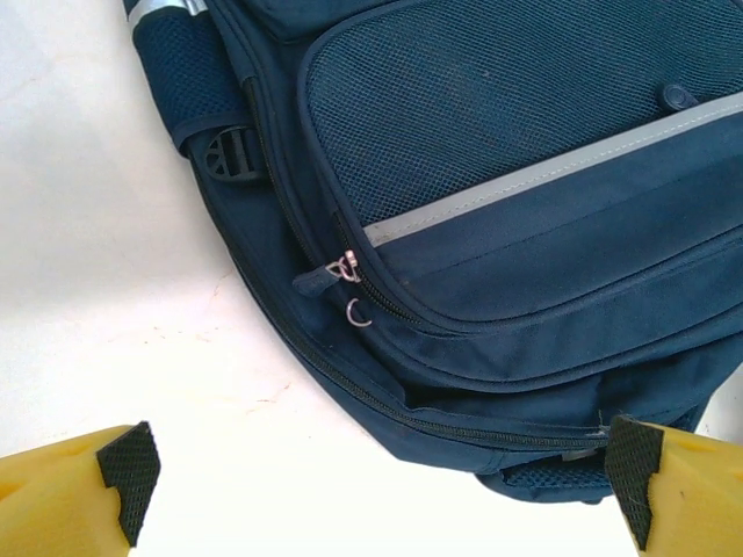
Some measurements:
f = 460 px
<question>How far in front of the end effector tip, along its axis, is the student bag near column 523, row 174? Give it in cm. Answer in JSON.</question>
<answer>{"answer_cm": 12.8}</answer>
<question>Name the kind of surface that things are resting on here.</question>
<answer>A pale, whitish flat surface</answer>
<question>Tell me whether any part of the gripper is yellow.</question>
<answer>Yes, the gripper fingers are partly yellow.</answer>
<question>The student bag near column 523, row 174 left of the gripper? Answer in JSON.</question>
<answer>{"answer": false}</answer>
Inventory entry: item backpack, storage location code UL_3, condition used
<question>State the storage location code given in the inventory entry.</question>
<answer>UL_3</answer>
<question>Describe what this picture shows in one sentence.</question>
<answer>A dark blue backpack with mesh panels, zips and a grey stripe lies on a pale surface, with yellow and black gripper fingers at the lower corners.</answer>
